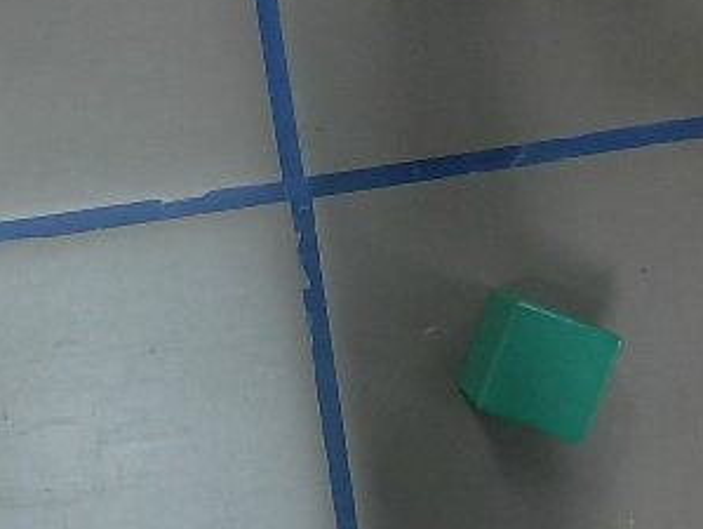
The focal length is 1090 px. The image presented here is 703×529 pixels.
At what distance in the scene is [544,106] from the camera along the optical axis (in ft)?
1.669

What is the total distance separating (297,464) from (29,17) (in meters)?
0.243

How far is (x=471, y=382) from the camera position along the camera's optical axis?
496 millimetres

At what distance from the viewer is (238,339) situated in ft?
1.671

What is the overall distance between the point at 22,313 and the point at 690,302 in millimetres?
313

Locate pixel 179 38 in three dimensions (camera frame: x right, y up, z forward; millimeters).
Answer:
(-79, 103, 493)

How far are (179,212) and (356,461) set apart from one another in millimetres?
145

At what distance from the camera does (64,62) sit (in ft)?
1.607

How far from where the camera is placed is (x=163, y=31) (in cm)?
49.2

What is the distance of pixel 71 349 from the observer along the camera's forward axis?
50.4cm

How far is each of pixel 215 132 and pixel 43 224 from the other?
91 millimetres

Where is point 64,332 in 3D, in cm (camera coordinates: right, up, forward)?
(-13.5, -3.2, 50.3)

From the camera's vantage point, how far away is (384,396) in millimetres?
518

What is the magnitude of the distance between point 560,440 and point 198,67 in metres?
0.245

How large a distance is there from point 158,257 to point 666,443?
25.6 centimetres

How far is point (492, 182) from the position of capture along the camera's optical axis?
511 millimetres

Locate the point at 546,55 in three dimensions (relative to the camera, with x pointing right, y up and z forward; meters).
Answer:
(0.089, 0.096, 0.506)

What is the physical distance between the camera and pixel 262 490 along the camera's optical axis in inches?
20.39
